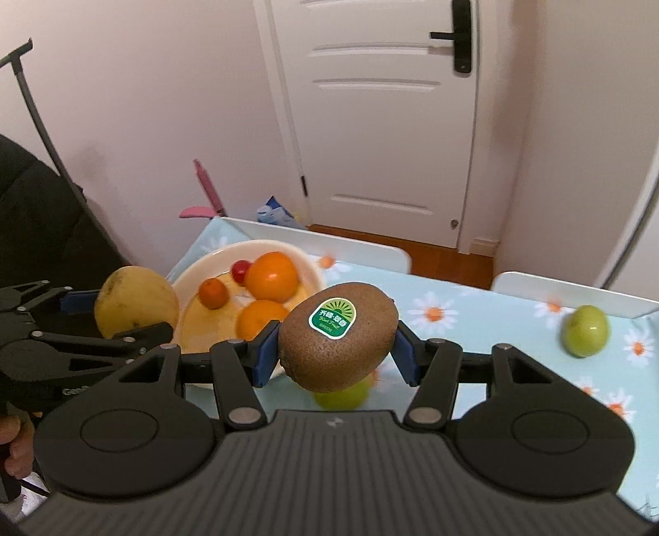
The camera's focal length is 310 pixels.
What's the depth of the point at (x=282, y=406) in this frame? Depth: 26.6 centimetres.
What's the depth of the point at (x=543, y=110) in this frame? Depth: 64.5 centimetres.
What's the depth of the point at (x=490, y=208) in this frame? Depth: 117.6 centimetres.
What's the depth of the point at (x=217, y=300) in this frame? Depth: 34.0 centimetres.
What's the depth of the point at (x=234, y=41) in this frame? Depth: 88.5 centimetres.
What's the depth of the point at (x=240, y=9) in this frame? Depth: 83.9 centimetres.
